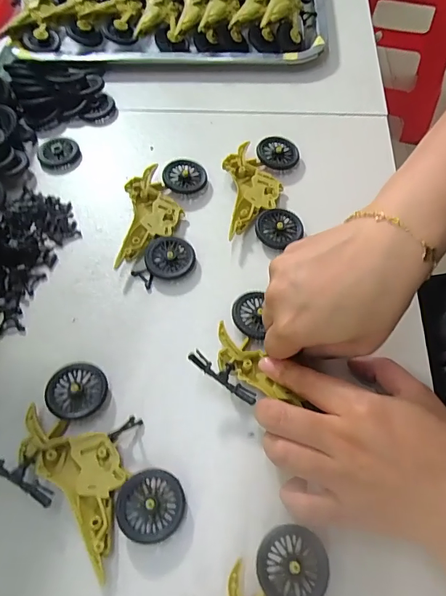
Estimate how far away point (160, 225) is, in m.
0.330
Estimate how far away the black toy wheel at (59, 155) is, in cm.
38.8
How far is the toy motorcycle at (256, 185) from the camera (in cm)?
35.0
